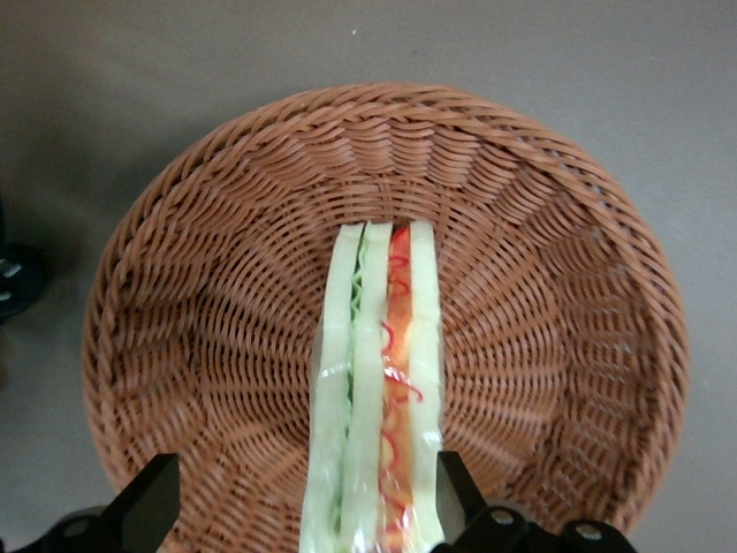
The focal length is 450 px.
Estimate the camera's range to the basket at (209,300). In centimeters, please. 23.9 centimeters
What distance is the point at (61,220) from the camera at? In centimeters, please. 24.6 centimeters
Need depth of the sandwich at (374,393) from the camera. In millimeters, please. 170 millimeters
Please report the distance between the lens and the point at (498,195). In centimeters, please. 22.0 centimeters
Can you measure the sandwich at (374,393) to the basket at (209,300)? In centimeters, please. 11.7 centimeters
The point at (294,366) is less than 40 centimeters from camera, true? Yes
